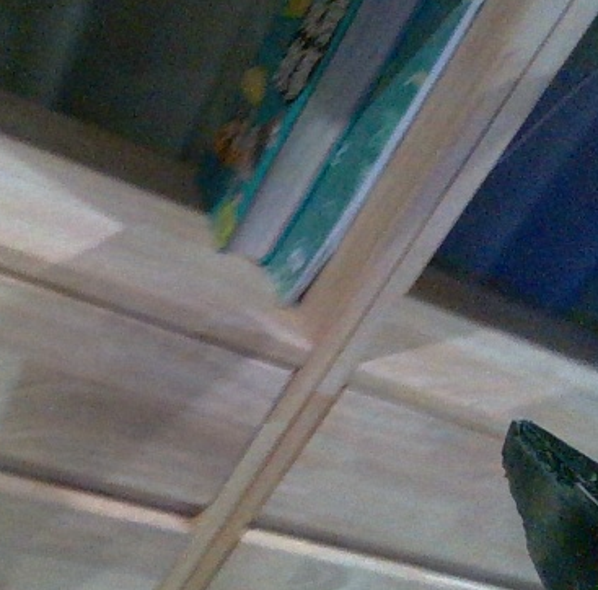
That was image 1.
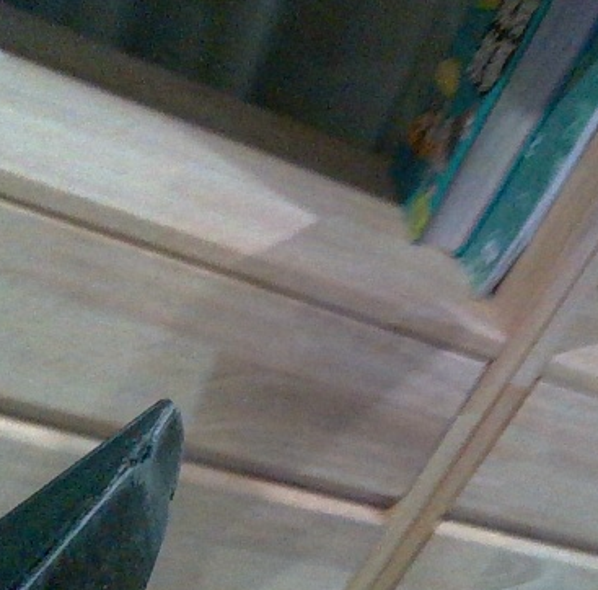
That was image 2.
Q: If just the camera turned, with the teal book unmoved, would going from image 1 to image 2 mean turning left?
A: Yes
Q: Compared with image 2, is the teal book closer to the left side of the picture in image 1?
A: Yes
